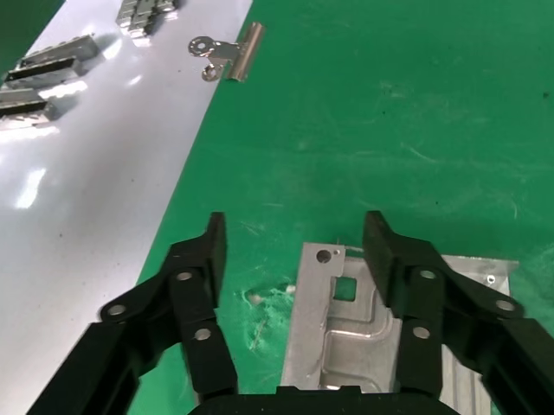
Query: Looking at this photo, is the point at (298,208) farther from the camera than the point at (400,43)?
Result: no
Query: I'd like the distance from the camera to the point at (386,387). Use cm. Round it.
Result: approximately 19 centimeters
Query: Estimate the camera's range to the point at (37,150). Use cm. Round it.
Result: approximately 49 centimeters
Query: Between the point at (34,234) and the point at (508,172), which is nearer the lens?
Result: the point at (508,172)
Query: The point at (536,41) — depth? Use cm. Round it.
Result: approximately 29 centimeters
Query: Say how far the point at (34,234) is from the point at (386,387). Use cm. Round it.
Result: approximately 41 centimeters
